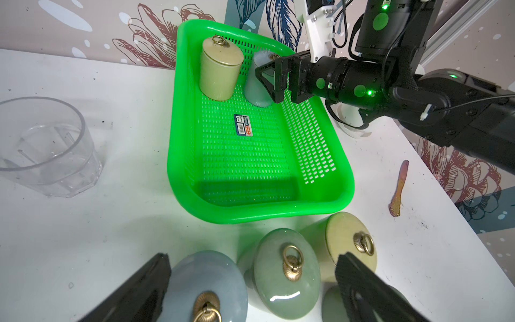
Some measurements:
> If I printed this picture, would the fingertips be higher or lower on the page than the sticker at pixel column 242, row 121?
Lower.
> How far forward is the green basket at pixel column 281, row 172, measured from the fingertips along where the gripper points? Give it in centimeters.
About 24.4 centimeters.
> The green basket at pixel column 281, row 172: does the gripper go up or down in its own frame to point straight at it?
Down.
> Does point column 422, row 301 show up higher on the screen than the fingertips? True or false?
False.
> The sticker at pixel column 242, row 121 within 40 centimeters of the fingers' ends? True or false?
True.
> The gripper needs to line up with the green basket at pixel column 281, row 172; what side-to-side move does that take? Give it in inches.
Right: 2.1 inches.
